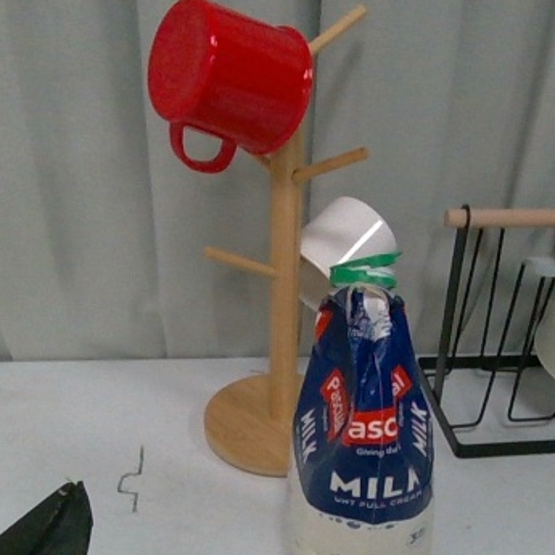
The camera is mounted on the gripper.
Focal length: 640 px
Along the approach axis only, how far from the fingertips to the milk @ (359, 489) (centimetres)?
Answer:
13.4 cm
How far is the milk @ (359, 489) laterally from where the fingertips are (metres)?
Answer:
0.024 m right
